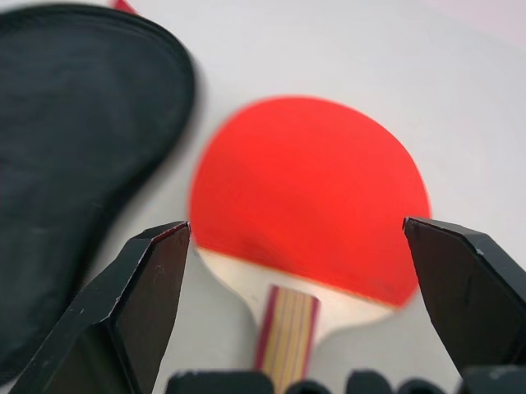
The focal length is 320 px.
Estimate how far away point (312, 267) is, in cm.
17.0
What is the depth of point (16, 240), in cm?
15.4
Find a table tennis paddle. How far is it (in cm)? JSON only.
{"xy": [294, 256], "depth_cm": 17.1}
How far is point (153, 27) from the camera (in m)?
0.254
